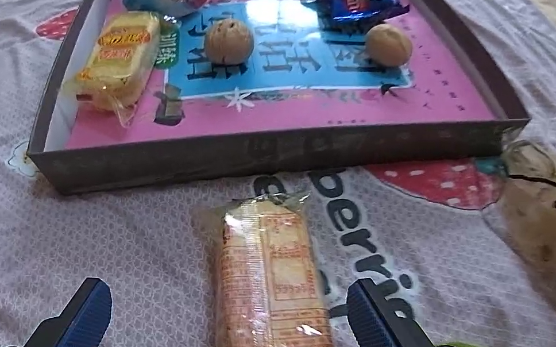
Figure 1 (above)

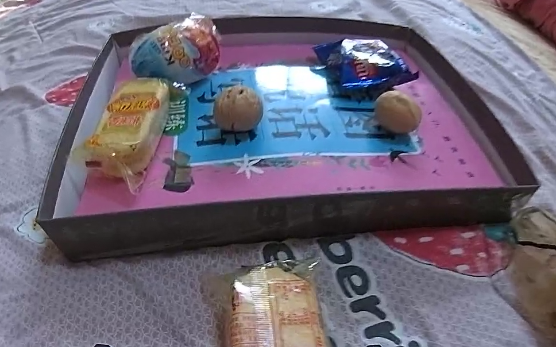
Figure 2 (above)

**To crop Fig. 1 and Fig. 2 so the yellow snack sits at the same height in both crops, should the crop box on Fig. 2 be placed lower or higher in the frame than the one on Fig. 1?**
lower

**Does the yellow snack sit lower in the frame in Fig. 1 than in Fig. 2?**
no

